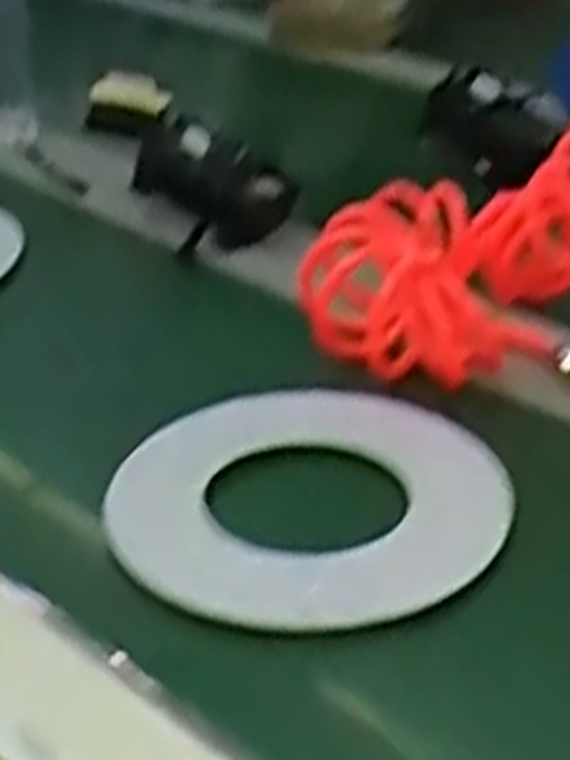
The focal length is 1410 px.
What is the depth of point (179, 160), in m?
0.921
